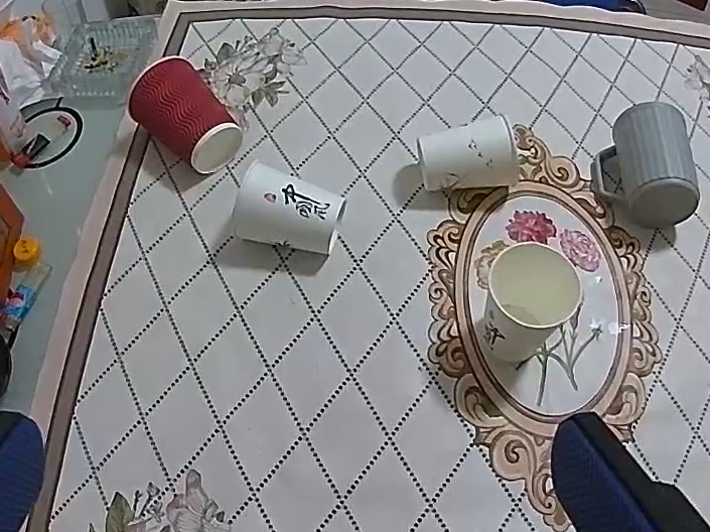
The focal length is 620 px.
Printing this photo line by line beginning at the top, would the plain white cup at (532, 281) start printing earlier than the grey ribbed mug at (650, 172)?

no

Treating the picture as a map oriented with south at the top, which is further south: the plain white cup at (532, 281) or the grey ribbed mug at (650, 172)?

the grey ribbed mug

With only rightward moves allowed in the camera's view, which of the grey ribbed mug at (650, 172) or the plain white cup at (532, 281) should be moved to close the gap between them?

the plain white cup

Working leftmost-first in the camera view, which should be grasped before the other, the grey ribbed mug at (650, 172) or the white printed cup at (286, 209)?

the white printed cup

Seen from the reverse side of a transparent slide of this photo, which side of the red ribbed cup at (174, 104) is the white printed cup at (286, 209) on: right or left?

left

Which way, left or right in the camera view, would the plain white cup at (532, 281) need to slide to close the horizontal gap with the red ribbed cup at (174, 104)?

left

